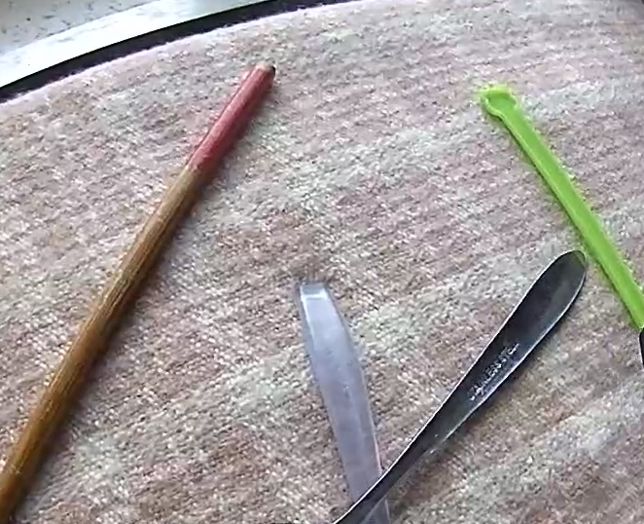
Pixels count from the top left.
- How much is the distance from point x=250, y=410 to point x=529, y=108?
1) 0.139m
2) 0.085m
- 1
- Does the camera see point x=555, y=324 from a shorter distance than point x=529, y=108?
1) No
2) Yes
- 2
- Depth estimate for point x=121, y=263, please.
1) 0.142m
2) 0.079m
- 1
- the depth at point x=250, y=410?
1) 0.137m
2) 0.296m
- 1
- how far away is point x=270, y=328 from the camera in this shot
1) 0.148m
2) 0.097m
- 1
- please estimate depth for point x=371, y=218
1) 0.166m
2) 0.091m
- 1
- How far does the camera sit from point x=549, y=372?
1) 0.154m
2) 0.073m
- 1
